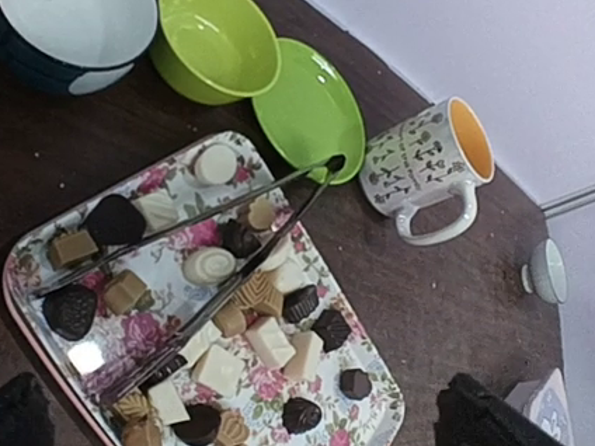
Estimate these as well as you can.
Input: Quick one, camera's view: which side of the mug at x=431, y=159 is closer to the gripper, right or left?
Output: left
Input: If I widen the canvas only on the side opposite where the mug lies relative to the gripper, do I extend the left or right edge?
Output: left
